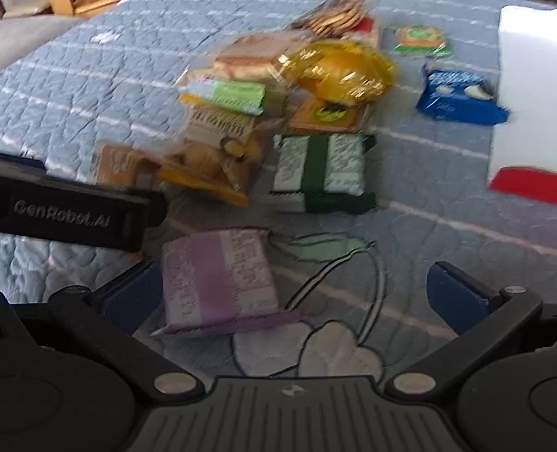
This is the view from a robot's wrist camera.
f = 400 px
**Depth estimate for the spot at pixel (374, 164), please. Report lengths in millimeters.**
It's roughly 233 mm from the lens.

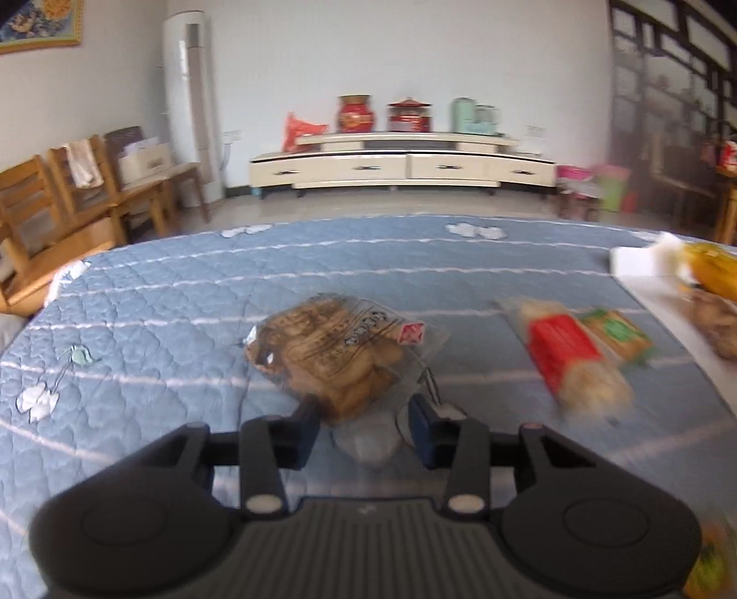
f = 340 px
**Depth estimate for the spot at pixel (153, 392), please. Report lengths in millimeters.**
It's roughly 184 mm from the lens.

